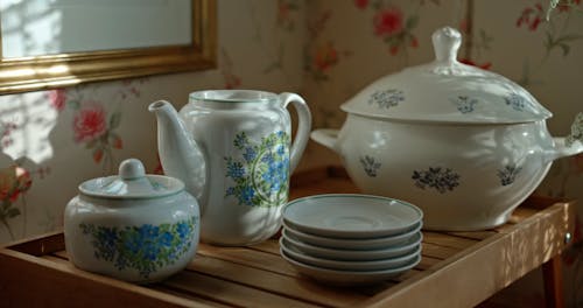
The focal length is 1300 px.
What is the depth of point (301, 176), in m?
1.71
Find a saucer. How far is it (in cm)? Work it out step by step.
Pixel: (351, 216)
Edges: (282, 214), (422, 217)
Apparent span = √((422 - 282)² + (217 - 214)²) = 140 px
Actual span ≈ 14.4 cm
Depth = focal length · actual span / apparent span = 1300 · 14.4 / 140 = 133.7 cm
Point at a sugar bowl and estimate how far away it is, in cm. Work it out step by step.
Pixel: (132, 225)
Edges: (64, 225), (198, 225)
Apparent span = 198 - 64 = 134 px
Actual span ≈ 12.8 cm
Depth = focal length · actual span / apparent span = 1300 · 12.8 / 134 = 124.2 cm
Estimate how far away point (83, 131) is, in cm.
150.8
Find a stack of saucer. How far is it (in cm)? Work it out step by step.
Pixel: (351, 237)
Edges: (281, 237), (421, 239)
Apparent span = √((421 - 281)² + (239 - 237)²) = 140 px
Actual span ≈ 13.5 cm
Depth = focal length · actual span / apparent span = 1300 · 13.5 / 140 = 125.4 cm
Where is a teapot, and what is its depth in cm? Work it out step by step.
Pixel: (233, 158)
Edges: (216, 90), (254, 243)
Apparent span = √((254 - 216)² + (243 - 90)²) = 158 px
Actual span ≈ 16.4 cm
Depth = focal length · actual span / apparent span = 1300 · 16.4 / 158 = 134.9 cm
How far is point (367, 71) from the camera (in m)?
1.81
